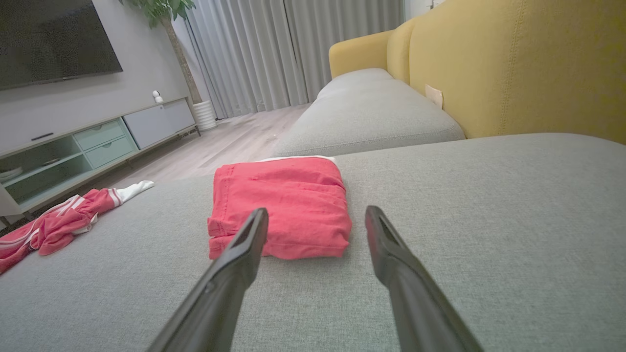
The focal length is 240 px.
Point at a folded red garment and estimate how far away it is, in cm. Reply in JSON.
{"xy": [279, 209], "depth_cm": 24.1}
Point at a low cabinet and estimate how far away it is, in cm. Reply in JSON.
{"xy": [73, 142], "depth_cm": 173.1}
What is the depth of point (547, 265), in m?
0.184
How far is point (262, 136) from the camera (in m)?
2.420
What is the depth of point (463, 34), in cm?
64.5
